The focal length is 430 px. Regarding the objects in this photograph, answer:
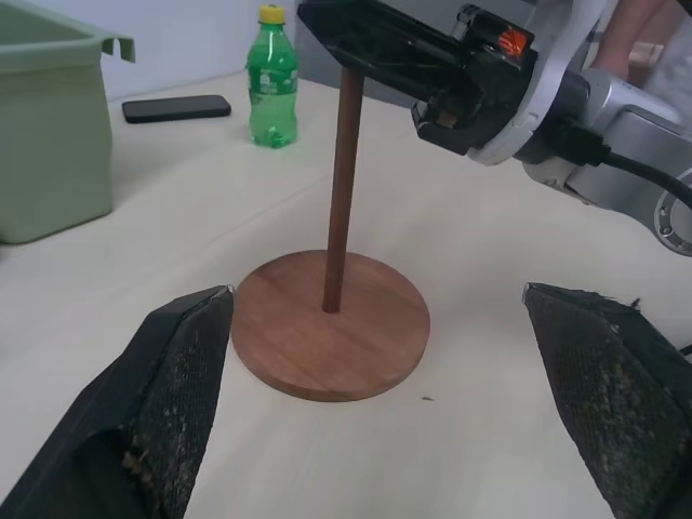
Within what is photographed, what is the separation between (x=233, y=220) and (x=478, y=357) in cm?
24.8

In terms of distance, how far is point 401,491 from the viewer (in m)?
0.215

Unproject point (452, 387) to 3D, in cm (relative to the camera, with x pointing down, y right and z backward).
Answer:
(8.0, 6.7, -26.8)

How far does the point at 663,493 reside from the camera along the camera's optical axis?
6.0cm

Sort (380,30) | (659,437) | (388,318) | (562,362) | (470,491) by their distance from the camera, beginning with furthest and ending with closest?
(388,318) > (470,491) > (380,30) > (562,362) > (659,437)

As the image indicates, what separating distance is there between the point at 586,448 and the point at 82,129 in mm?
391

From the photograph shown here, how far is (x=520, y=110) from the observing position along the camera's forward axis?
7.16 inches

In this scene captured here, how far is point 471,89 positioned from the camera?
18.0 cm

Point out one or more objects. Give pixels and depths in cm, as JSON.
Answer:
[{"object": "bare disc", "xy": [323, 353], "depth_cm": 26.9}, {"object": "shaft", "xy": [343, 183], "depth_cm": 23.9}]

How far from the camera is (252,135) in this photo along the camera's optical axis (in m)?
0.548

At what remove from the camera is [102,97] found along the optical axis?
0.337 meters

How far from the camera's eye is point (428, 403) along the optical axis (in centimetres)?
25.8

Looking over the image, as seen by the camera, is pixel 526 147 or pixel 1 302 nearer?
pixel 526 147

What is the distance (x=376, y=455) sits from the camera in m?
0.229

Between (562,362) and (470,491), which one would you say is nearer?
(562,362)

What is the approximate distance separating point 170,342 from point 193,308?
0.039ft

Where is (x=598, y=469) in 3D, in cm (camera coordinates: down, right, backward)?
(3.7, 4.4, -7.4)

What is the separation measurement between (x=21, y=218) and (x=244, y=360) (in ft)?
0.760
